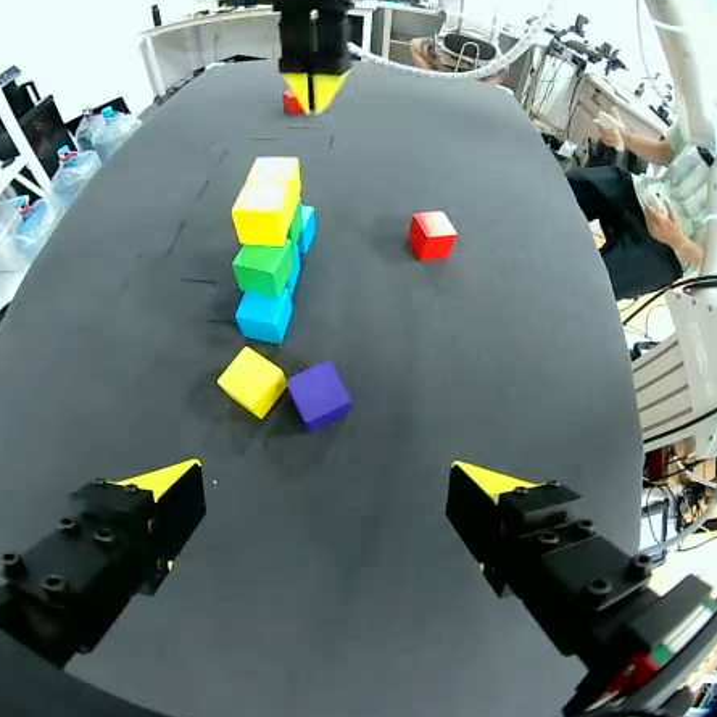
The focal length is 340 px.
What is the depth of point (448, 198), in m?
0.321
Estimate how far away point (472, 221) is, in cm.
30.6
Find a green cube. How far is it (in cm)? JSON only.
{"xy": [265, 269], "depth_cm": 20.4}
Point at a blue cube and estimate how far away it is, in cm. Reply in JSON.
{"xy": [265, 318], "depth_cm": 22.2}
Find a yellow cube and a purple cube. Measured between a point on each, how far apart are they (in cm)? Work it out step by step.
Yellow cube: pixel (253, 382), depth ≈ 20.3 cm
Purple cube: pixel (321, 398), depth ≈ 19.8 cm
Difference across the image ≈ 4.2 cm
Depth difference = 20.3 − 19.8 = 0.5 cm
Total distance = √(difference across the image² + depth difference²) = √(4.2² + 0.5²) = 4.2 cm
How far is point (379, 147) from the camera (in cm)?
36.5
